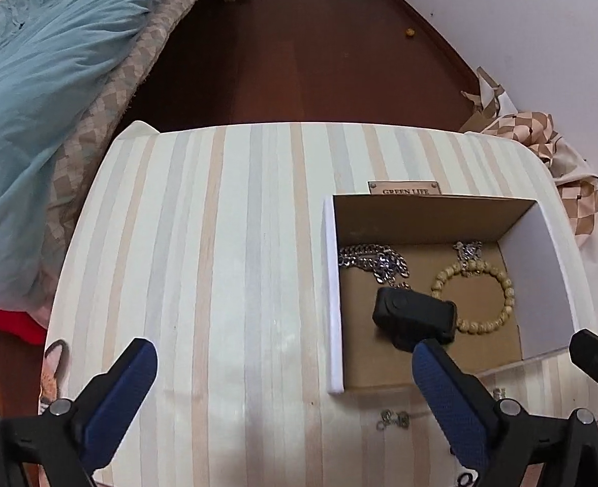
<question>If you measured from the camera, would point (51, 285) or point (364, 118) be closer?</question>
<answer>It looks like point (51, 285) is nearer.</answer>
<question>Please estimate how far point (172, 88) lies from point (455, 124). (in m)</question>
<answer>About 1.11 m apart.</answer>
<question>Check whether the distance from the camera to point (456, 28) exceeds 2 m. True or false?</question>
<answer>False</answer>
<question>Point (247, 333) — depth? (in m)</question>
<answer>0.23 m.</answer>
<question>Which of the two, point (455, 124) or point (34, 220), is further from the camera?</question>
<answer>My answer is point (455, 124).</answer>
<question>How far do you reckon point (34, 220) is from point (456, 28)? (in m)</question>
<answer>That's roughly 1.60 m.</answer>
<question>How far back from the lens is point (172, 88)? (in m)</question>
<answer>Roughly 1.09 m from the viewpoint.</answer>
